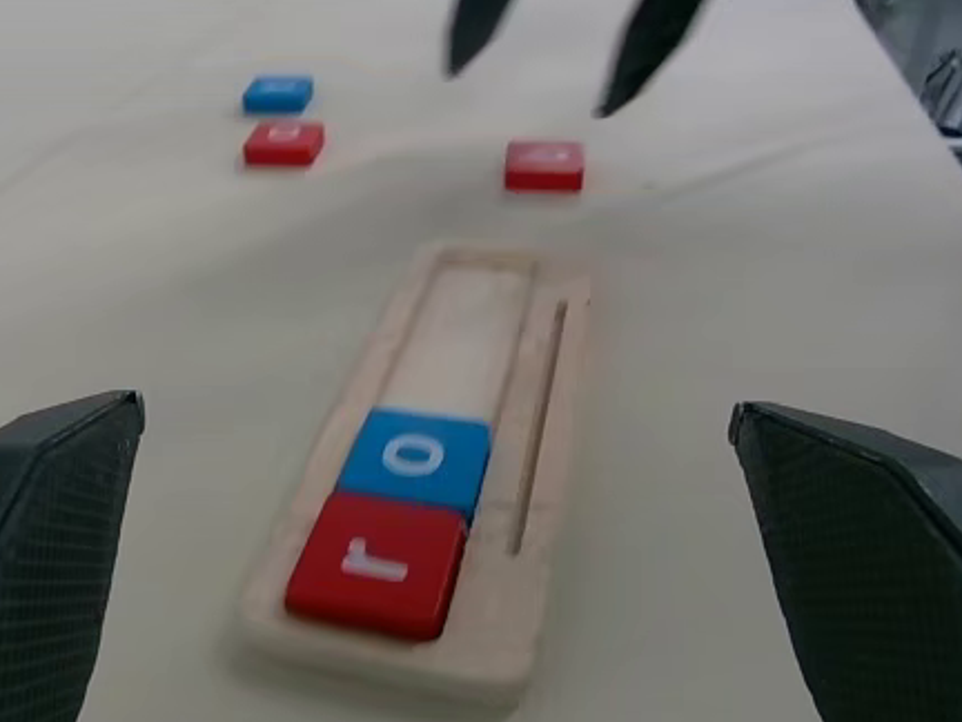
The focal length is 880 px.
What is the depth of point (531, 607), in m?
0.167
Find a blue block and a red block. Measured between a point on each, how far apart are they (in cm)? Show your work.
Blue block: pixel (417, 457), depth ≈ 19.6 cm
Red block: pixel (379, 562), depth ≈ 17.1 cm
Difference across the image ≈ 2.0 cm
Depth difference = 19.6 − 17.1 = 2.5 cm
Distance = √(difference across the image² + depth difference²) = √(2.0² + 2.5²) = 3.2 cm
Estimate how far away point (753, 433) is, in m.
0.099
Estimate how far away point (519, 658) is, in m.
0.158
